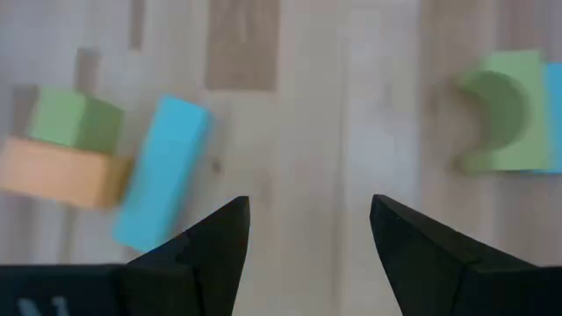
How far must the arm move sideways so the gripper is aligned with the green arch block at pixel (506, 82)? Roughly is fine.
That's 103 mm right.
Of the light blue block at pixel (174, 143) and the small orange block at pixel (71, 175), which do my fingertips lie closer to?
I'd say the light blue block.
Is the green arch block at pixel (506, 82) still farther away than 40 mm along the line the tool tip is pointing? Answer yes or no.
yes
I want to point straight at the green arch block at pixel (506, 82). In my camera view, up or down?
The answer is up.
